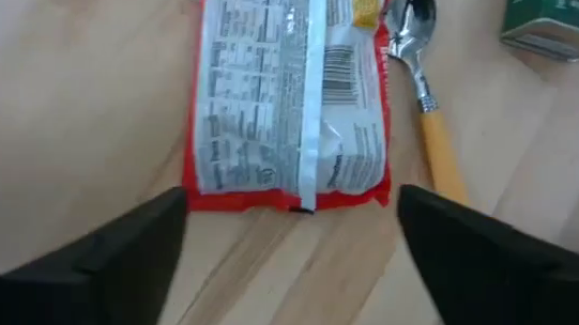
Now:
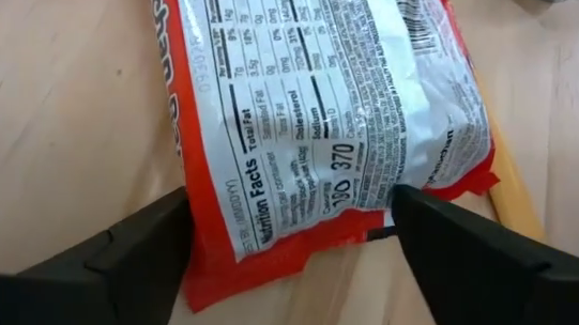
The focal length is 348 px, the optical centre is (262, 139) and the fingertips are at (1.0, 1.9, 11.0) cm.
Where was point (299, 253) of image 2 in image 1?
[242, 203]
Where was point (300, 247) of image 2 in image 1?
[243, 200]
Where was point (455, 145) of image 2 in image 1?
[348, 165]
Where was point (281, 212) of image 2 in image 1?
[228, 174]
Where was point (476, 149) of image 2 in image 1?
[370, 172]
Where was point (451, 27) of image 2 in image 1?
[379, 88]
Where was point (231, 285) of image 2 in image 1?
[198, 205]
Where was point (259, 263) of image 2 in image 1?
[216, 199]
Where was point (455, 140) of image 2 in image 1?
[346, 162]
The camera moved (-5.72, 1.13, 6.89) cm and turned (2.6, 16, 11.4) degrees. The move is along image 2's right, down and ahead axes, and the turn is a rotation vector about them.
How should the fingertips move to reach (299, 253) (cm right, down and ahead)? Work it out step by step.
Match in image 1: (242, 203)
Lens distortion: small
Without the rotation = (242, 203) rotated by (-2.6, -16, -11.4) degrees = (156, 236)
Parallax in x = 156 - 299 = -143 px
Pixels from centre = 156 - 262 = -106 px
Depth = (focal length * move right - pixels from centre * move ahead) / parallax = (348 * (-5.72) - (-106) * 6.89) / (-143) = (-1990.56 - (-730.34)) / (-143) = -1260.22 / (-143) = 8.8 cm
Right of the camera = (x - centre x) * depth / focal length = (299 - 262) * 8.8 / 348 = 0.9 cm
Down from the camera = (y - centre y) * depth / focal length = (253 - 139) * 8.8 / 348 = 2.9 cm
Offset = (right, down, depth) - fingertips = (0.9, 2.9, 8.8) - (1.0, 1.9, 11.0) = (-0.1, 1.0, -2.2) cm
Between the fingers? yes
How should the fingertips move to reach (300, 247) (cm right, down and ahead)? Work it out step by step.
Match in image 1: (243, 200)
Lens distortion: small
Without the rotation = (243, 200) rotated by (-2.6, -16, -11.4) degrees = (157, 233)
Parallax in x = 157 - 300 = -143 px
Pixels from centre = 157 - 262 = -105 px
Depth = (focal length * move right - pixels from centre * move ahead) / parallax = (348 * (-5.72) - (-105) * 6.89) / (-143) = (-1990.56 - (-723.45)) / (-143) = -1267.11 / (-143) = 8.9 cm
Right of the camera = (x - centre x) * depth / focal length = (300 - 262) * 8.9 / 348 = 1.0 cm
Down from the camera = (y - centre y) * depth / focal length = (247 - 139) * 8.9 / 348 = 2.8 cm
Offset = (right, down, depth) - fingertips = (1.0, 2.8, 8.9) - (1.0, 1.9, 11.0) = (0.0, 0.9, -2.1) cm
Between the fingers? yes
